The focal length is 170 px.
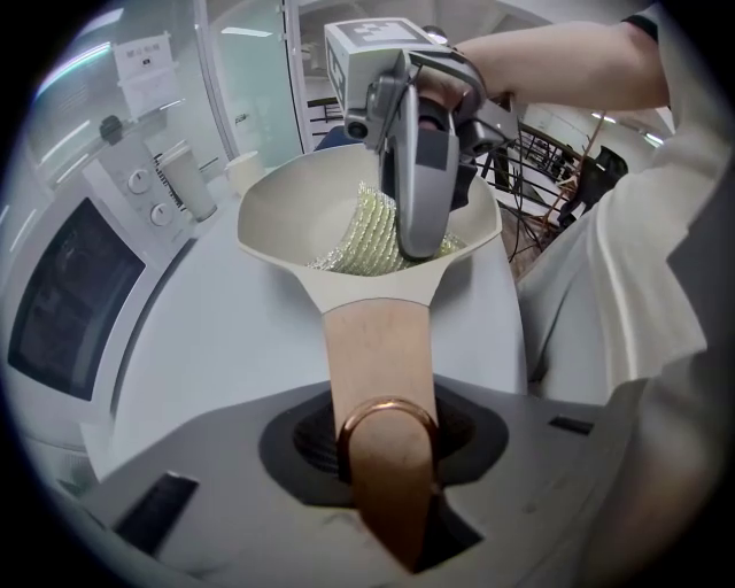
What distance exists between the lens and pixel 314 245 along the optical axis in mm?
240

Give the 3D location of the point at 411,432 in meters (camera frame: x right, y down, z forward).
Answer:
(0.016, 0.068, 0.067)

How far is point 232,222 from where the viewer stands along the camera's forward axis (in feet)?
0.950

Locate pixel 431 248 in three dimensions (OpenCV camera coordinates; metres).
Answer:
(0.030, -0.022, 0.092)

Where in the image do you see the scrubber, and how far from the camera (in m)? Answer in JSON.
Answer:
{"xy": [371, 236], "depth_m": 0.095}

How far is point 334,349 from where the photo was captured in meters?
0.082

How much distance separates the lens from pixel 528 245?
1.296 metres

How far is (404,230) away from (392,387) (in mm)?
79

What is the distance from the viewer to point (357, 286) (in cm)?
9.2

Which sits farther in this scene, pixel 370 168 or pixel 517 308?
pixel 370 168

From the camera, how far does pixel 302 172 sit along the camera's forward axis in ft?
0.787

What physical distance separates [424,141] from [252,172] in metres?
0.440

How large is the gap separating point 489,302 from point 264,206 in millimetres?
315

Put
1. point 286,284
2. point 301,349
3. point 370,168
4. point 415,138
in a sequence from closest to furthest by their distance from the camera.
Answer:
point 415,138, point 301,349, point 286,284, point 370,168

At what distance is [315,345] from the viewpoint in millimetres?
160

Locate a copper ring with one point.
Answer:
(388, 412)

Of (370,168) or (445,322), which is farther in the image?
(370,168)

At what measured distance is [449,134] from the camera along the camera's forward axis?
6.7 centimetres

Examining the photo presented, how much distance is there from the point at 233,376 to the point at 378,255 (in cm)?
19.3
